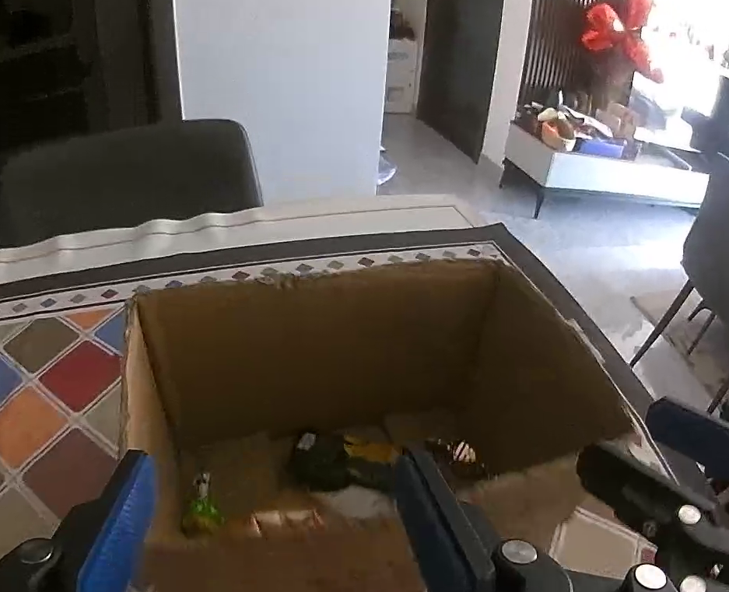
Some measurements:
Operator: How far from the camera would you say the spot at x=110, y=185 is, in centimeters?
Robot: It's about 57.4 centimeters away.
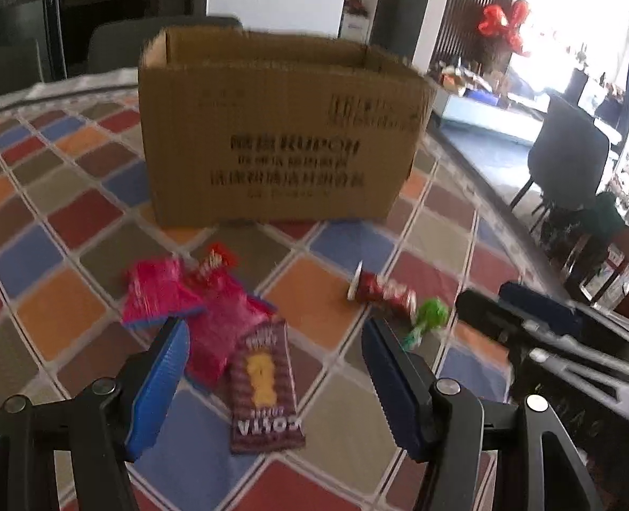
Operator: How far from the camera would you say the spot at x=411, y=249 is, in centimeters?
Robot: It's about 32.3 centimeters away.
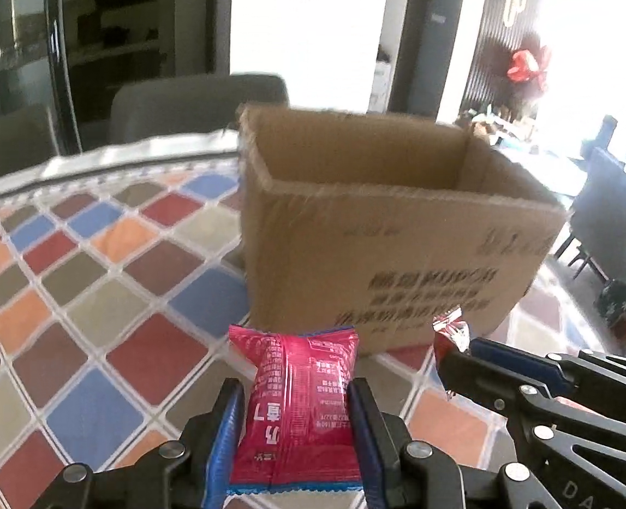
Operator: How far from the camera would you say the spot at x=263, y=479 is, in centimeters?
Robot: It's about 9.0 centimeters away.
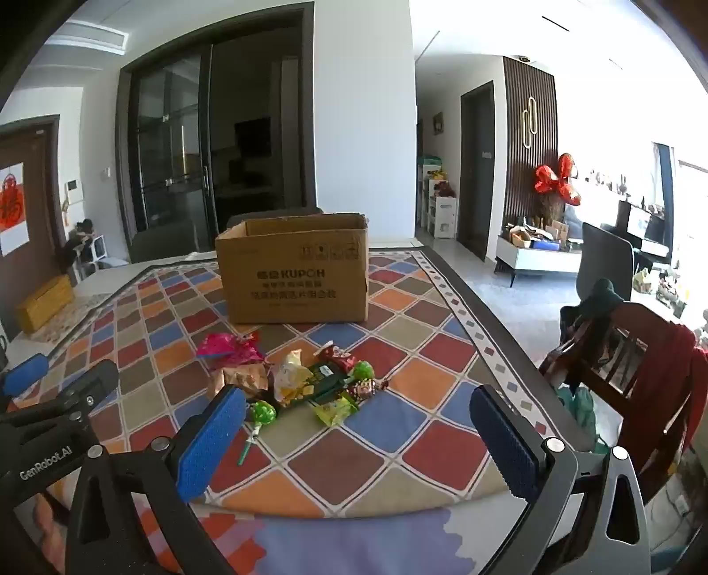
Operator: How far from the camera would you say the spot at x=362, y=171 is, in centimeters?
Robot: It's about 145.9 centimeters away.
